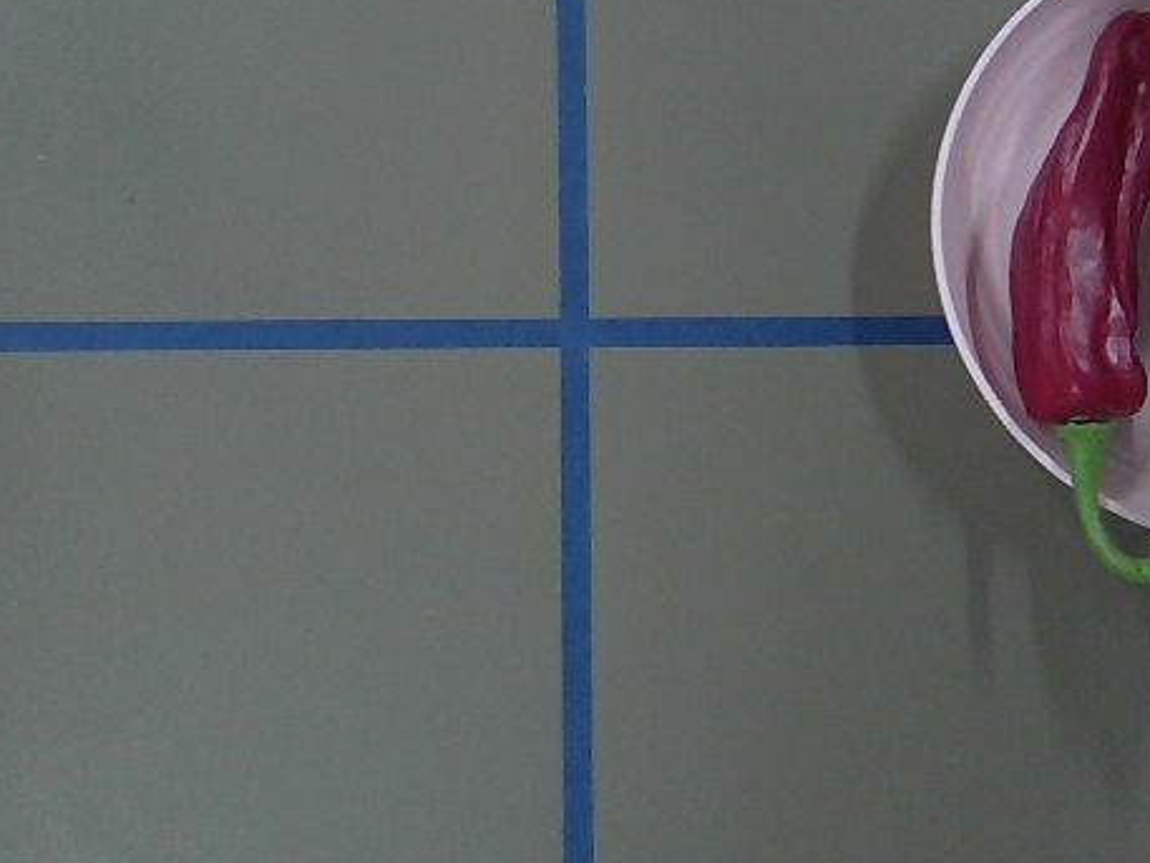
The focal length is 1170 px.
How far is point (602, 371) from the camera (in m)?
0.397
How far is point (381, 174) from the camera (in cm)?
40.2
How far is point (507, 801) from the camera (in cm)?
38.7
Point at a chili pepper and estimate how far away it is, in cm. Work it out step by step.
Position in the image: (1073, 260)
Edge pixels: (1083, 526), (1087, 68)
Size in pixels = sqrt((1087 - 1083)^2 + (526 - 68)^2) = 458 px
Real size: about 14.5 cm
Distance from the camera = focal length * real size / size in pixels = 1170 * 14.5 / 458 = 37.0 cm
